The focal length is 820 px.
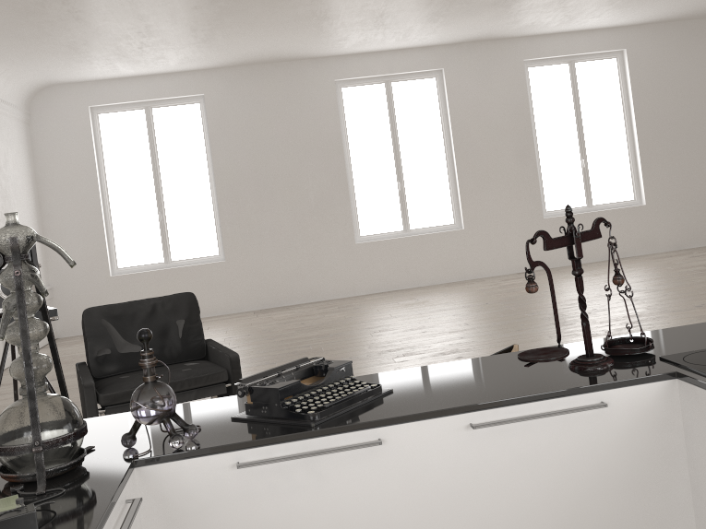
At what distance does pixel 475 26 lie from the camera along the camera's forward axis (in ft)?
38.4

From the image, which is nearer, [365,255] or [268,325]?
[268,325]

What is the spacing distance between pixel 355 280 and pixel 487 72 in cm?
400

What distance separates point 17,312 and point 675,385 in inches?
67.6

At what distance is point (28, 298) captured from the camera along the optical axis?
6.65 feet

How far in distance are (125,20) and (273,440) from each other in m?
7.95

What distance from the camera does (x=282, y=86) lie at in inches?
500

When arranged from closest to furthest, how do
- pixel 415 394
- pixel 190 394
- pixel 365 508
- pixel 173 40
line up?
pixel 365 508
pixel 415 394
pixel 190 394
pixel 173 40

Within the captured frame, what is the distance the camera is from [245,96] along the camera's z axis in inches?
498

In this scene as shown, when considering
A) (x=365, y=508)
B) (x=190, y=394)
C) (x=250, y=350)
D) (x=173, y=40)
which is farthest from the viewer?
(x=173, y=40)

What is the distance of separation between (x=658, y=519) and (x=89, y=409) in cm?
368

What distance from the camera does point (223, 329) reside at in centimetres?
1109

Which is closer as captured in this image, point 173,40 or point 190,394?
point 190,394

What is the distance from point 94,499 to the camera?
6.01 feet

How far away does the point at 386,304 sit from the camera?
11454 millimetres

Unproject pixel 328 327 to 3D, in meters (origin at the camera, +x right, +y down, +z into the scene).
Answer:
(-0.30, 0.76, 10.01)

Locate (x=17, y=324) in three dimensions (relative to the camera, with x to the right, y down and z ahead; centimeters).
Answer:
(-82, 15, 203)

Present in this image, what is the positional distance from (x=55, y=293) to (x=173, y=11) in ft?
18.0

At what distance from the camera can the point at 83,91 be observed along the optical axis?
1238 centimetres

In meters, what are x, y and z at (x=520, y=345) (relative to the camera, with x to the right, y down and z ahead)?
(1.51, 0.72, 7.39)

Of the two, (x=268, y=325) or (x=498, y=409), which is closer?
(x=498, y=409)

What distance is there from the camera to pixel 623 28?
13234mm

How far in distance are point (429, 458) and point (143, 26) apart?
834cm
